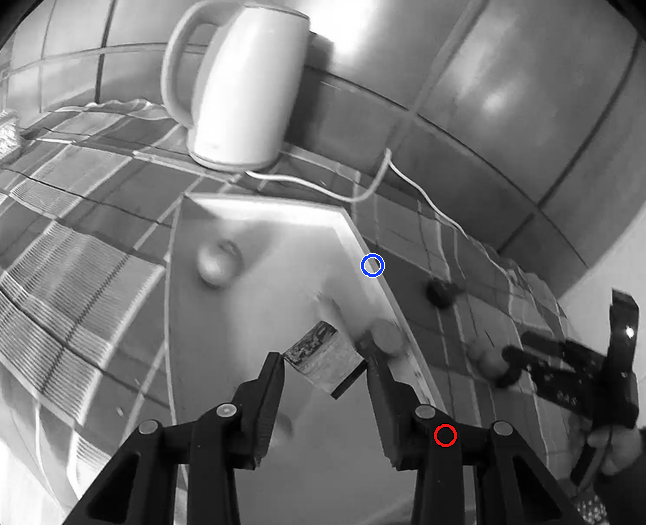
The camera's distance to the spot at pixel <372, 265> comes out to 10.5 in.
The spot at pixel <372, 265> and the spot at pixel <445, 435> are 8.5 in apart.
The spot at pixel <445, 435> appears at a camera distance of 2.2 in.
